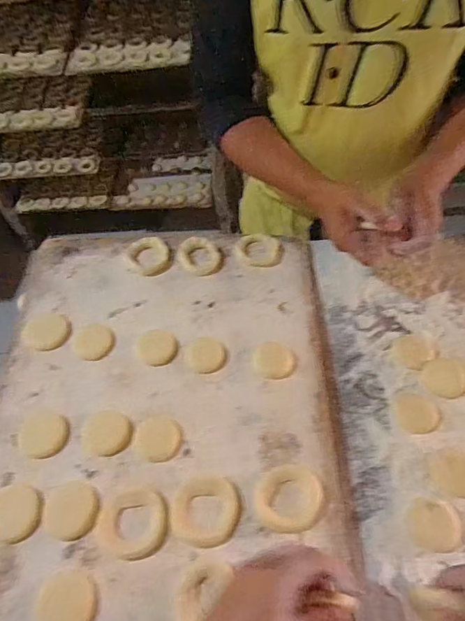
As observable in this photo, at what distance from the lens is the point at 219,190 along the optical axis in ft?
5.939

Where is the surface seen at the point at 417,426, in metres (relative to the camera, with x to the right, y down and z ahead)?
(0.227, 0.142, 0.514)

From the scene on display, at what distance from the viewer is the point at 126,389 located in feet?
1.764

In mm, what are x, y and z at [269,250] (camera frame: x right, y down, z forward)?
(57, -94, 654)

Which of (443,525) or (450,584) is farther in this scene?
(443,525)

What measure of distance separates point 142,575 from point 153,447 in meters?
0.127

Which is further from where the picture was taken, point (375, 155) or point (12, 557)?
point (375, 155)

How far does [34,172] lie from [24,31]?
469mm

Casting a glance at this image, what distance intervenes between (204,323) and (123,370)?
0.125 meters

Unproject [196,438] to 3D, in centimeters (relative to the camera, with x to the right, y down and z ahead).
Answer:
(-4.3, 15.1, 49.8)

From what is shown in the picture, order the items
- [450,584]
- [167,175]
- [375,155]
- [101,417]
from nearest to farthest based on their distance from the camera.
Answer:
[450,584] → [101,417] → [375,155] → [167,175]

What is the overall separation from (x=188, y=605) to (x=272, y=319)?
0.342 m

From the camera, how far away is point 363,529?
462 millimetres

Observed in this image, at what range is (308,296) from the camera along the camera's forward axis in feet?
2.019

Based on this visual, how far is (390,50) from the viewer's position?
0.535 metres

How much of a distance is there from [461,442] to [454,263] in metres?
0.281

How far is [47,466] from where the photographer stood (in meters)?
0.485

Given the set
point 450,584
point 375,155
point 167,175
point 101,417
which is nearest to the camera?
point 450,584

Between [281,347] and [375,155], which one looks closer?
[281,347]

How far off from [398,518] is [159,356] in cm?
34.1

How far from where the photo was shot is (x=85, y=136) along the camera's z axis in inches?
68.20

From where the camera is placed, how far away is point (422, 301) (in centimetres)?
61.9

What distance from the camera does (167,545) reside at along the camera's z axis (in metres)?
0.433
